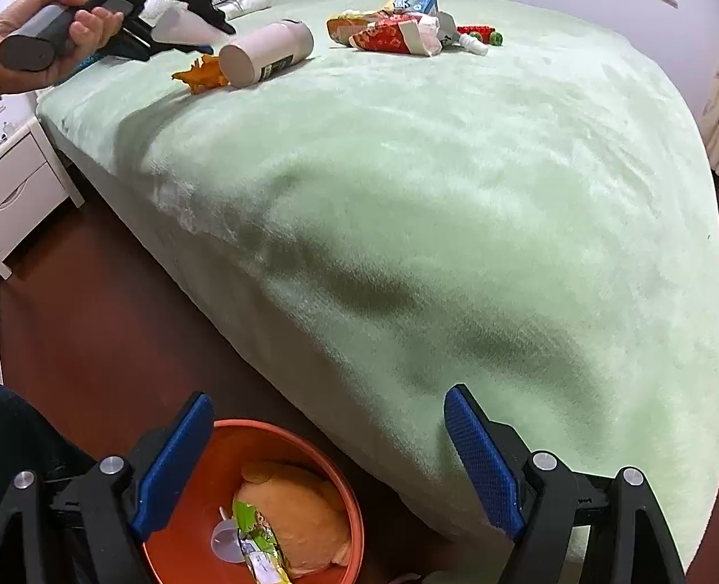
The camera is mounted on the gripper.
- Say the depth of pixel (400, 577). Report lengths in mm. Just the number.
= 415
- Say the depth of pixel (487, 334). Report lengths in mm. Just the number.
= 115
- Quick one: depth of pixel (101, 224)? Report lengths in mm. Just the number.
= 1039
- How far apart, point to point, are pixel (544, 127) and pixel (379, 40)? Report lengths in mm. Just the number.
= 194
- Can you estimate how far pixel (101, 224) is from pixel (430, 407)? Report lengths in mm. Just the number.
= 1398
